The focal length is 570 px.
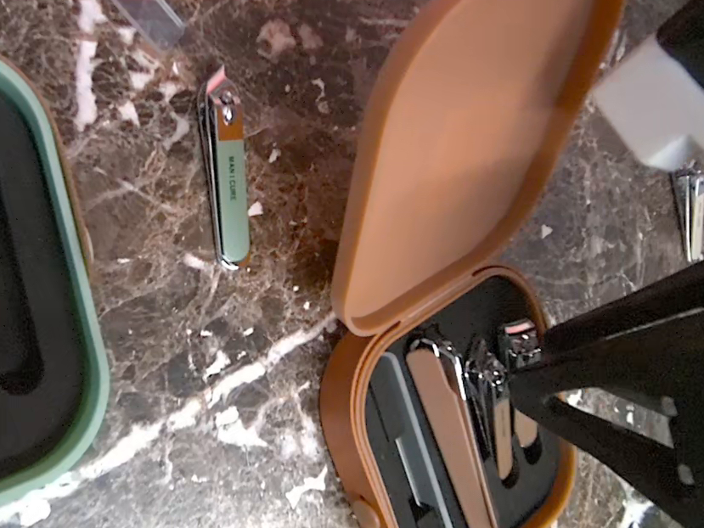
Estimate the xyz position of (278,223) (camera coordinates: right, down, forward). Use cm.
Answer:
(-2.7, -1.3, 20.3)

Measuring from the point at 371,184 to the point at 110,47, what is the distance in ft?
0.296

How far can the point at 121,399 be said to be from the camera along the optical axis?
16.3 cm

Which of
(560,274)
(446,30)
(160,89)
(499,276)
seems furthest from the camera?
(560,274)

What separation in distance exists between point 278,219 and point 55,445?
10.2 cm

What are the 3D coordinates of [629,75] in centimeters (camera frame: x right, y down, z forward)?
(6.8, -4.5, 16.4)

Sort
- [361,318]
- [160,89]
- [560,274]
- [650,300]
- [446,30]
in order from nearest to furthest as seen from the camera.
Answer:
[446,30] < [160,89] < [361,318] < [650,300] < [560,274]

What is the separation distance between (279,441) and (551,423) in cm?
10.1

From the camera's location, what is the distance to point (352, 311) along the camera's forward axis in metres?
0.192

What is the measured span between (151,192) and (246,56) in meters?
0.059

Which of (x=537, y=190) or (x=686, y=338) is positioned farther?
(x=537, y=190)

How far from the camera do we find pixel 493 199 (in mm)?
226

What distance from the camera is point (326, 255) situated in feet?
0.709

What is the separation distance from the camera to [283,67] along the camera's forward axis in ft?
0.681

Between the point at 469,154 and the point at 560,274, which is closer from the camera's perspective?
the point at 469,154

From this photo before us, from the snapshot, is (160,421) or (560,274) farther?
(560,274)

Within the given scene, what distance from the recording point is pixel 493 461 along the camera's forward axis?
0.815 feet

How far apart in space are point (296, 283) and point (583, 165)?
187 millimetres

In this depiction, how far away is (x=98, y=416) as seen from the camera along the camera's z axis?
5.56 inches

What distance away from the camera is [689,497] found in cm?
19.0

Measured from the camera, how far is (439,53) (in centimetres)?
15.3

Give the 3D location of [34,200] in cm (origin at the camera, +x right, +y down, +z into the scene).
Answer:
(-8.4, -1.6, 13.9)

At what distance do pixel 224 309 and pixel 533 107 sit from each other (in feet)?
0.396
